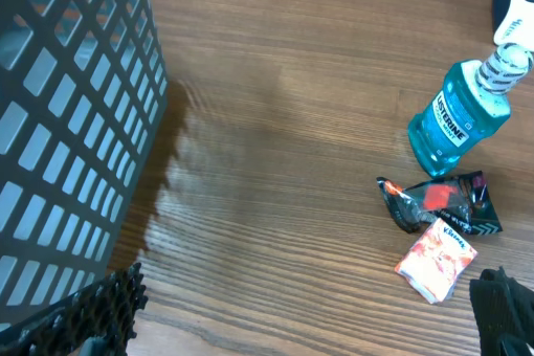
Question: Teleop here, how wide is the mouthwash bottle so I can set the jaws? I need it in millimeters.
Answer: About 66 mm

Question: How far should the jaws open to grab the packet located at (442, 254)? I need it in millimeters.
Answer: About 73 mm

